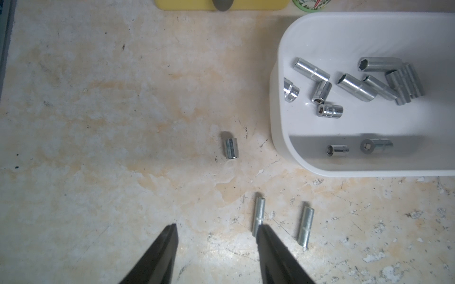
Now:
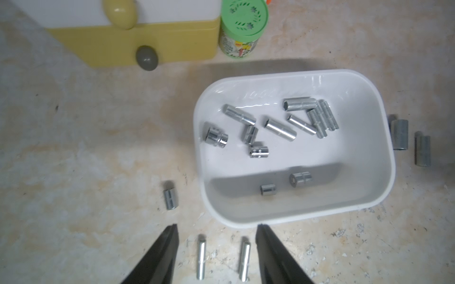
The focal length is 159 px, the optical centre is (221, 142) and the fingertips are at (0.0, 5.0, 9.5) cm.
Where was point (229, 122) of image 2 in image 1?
[297, 76]
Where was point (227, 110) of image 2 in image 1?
[298, 63]
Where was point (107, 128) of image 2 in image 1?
[170, 72]
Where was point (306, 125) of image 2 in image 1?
[386, 88]
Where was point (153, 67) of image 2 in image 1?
[226, 7]
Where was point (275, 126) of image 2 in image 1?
[352, 83]
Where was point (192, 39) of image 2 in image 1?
out of view
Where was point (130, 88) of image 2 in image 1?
[195, 34]
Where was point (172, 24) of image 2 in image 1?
out of view
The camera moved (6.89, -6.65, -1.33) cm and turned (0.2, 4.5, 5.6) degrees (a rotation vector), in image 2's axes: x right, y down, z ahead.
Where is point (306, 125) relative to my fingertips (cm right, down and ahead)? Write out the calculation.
In image 1: (386, 88)
Lens distortion: small
Without the rotation = (386, 88) rotated by (-0.2, -4.5, -5.6) degrees = (356, 78)
Parallax in x = 356 − 306 = 50 px
Pixels from centre = 356 − 221 = 135 px
Depth = (focal length × move right − pixels from centre × move ahead) / parallax = (159 × 6.89 − 135 × (-1.33)) / 50 = (1095.51 − (-179.55)) / 50 = 1275.06 / 50 = 25.5 cm
Right of the camera = (x − centre x) × depth / focal length = (306 − 221) × 25.5 / 159 = 13.6 cm
Down from the camera = (y − centre y) × depth / focal length = (125 − 142) × 25.5 / 159 = -2.7 cm
From the fingertips = (right, down, depth) − fingertips = (13.6, -2.7, 25.5) − (0.0, 5.0, 9.5) = (13.6, -7.7, 16.0) cm
Between the fingers? no
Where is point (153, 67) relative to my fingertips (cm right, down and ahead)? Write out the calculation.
In image 1: (226, 7)
Lens distortion: small
Without the rotation = (226, 7) rotated by (-0.2, -4.5, -5.6) degrees = (200, 8)
Parallax in y = 8 − 67 = -59 px
Pixels from centre = 8 − 142 = -134 px
Depth = (focal length × move down − pixels from centre × move ahead) / parallax = (159 × (-6.65) − (-134) × (-1.33)) / (-59) = (-1057.35 − 178.22) / (-59) = -1235.57 / (-59) = 20.9 cm
Right of the camera ≈ -9.0 cm
Down from the camera ≈ -9.3 cm
From the fingertips = (right, down, depth) − fingertips = (-9.0, -9.3, 20.9) − (0.0, 5.0, 9.5) = (-9.0, -14.3, 11.4) cm
Between the fingers? no
